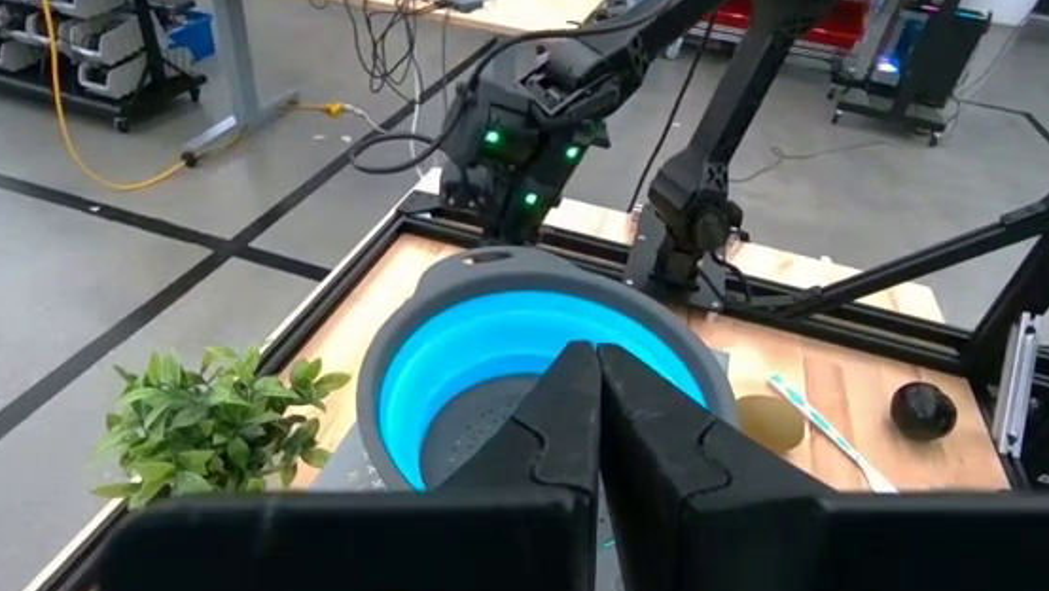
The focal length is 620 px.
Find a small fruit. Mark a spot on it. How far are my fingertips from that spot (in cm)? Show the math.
Where the fingertips would meet: at (598, 376), depth ~ 11.0 cm
Small fruit: at (921, 406), depth ~ 61.7 cm
Ahead = object depth - fingertip depth = 61.7 - 11.0 = 50.7 cm
Right of the fingertips ~ 37.5 cm
Down from the fingertips ~ 12.0 cm
Straight-line distance = sqrt(ahead**2 + right**2 + down**2) = sqrt(50.7**2 + 37.5**2 + 12.0**2) = 64.2 cm
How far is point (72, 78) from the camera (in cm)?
263.6
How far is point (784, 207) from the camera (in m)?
2.761
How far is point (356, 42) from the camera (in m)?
3.582
